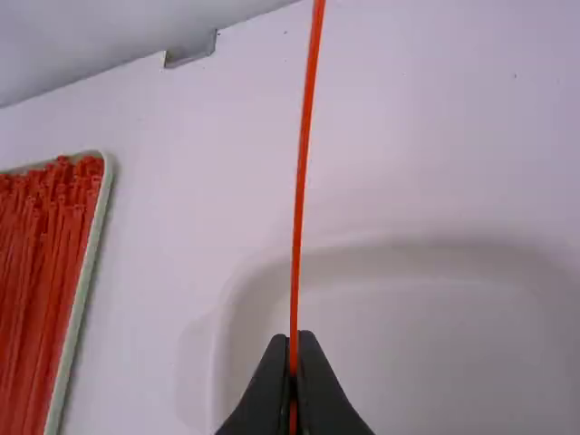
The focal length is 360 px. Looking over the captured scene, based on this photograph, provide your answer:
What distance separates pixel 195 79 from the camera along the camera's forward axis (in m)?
0.354

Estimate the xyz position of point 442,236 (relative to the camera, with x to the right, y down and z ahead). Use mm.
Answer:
(78, 7, 183)

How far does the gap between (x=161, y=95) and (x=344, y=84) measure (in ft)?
0.645

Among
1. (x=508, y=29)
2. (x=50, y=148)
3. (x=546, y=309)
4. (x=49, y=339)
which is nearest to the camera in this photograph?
(x=546, y=309)

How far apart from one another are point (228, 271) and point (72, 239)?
167 mm

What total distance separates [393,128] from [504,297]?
0.432 ft

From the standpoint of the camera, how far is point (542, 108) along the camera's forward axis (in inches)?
8.60

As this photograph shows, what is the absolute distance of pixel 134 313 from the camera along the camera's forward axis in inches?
11.28

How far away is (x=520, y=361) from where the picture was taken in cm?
17.8

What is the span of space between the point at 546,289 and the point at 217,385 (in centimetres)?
17.6

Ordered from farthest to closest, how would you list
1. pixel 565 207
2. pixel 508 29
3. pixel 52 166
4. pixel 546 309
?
pixel 52 166
pixel 508 29
pixel 565 207
pixel 546 309

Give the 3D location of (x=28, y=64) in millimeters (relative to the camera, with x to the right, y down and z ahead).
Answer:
(-331, -198, 444)

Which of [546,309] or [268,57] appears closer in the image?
[546,309]

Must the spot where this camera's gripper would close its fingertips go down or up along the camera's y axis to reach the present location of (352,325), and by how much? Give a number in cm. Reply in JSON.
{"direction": "down", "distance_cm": 2.9}

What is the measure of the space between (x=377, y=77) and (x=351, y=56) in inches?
1.33

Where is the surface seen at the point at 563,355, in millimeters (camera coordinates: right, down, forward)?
(130, 64, 168)

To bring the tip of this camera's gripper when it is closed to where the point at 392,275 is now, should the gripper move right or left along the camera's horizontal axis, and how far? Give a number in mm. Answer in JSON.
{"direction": "right", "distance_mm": 61}

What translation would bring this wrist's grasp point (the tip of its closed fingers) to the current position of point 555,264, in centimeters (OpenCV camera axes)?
(11.8, -1.6, 6.3)

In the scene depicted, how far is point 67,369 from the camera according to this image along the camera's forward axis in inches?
11.25

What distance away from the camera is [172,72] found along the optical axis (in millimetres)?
373

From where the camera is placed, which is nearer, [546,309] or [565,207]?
[546,309]

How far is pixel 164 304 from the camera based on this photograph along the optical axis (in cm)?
27.9

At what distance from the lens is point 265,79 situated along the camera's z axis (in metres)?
0.317

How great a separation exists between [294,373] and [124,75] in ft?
1.421

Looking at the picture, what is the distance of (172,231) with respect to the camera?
0.981 ft

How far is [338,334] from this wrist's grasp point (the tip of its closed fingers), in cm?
13.2

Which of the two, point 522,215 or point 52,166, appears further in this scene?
point 52,166
